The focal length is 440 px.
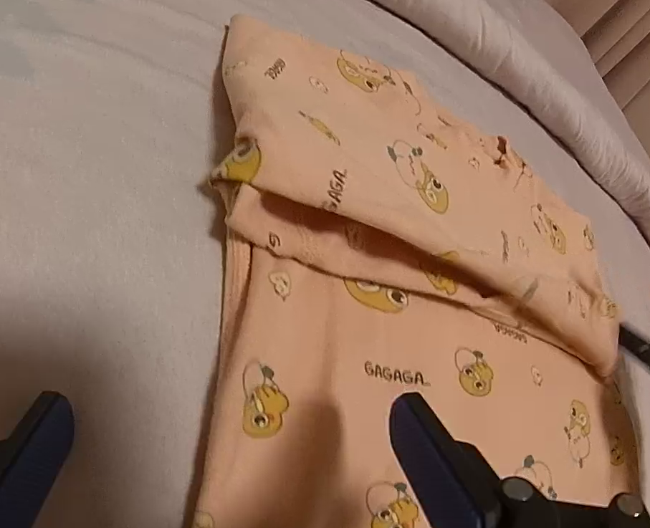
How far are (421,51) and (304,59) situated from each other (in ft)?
0.661

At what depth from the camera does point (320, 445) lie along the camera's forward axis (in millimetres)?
135

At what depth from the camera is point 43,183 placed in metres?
0.126

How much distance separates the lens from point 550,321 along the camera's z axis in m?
0.239

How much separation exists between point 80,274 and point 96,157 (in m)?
0.050

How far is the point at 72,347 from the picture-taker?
0.108 meters

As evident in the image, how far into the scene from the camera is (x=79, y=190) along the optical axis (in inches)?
5.26

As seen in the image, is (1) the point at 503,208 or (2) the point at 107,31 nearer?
(2) the point at 107,31

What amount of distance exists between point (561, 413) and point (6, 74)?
33.6 centimetres

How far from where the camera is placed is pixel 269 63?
20.8 cm

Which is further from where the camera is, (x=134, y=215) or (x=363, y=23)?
(x=363, y=23)

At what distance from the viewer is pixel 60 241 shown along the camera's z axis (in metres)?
0.121

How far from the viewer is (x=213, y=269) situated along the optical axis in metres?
0.149

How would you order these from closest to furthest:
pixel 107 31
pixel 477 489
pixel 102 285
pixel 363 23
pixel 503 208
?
pixel 477 489
pixel 102 285
pixel 107 31
pixel 503 208
pixel 363 23

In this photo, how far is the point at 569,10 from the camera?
108.3cm

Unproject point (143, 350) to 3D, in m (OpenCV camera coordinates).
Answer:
(-0.053, 0.026, 0.121)

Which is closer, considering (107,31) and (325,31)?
(107,31)

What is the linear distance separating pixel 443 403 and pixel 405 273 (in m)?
0.059

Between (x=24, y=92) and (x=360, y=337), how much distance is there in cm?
16.9

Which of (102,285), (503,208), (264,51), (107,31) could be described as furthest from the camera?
(503,208)

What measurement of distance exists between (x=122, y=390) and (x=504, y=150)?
0.347 m

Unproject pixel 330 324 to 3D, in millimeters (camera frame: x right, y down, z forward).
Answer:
(2, 22, 163)

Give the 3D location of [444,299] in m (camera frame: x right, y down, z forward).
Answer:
(0.059, 0.016, 0.209)
